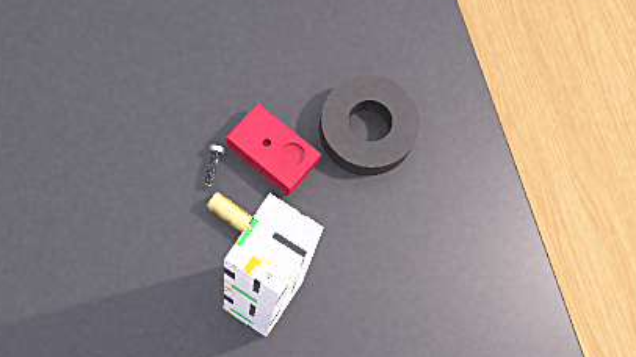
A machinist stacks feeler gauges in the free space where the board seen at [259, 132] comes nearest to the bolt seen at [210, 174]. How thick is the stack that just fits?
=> approx. 0.5 cm
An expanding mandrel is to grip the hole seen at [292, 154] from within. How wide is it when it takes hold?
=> approx. 1.8 cm
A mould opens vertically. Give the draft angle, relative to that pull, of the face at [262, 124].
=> approx. 90 degrees
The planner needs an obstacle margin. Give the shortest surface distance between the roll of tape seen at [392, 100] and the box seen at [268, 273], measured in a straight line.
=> approx. 8.9 cm
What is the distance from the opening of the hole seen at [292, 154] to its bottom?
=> approx. 0.3 cm
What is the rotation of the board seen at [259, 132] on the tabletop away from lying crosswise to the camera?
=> approx. 40 degrees
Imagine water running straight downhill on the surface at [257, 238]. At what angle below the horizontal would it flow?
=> approx. 0 degrees
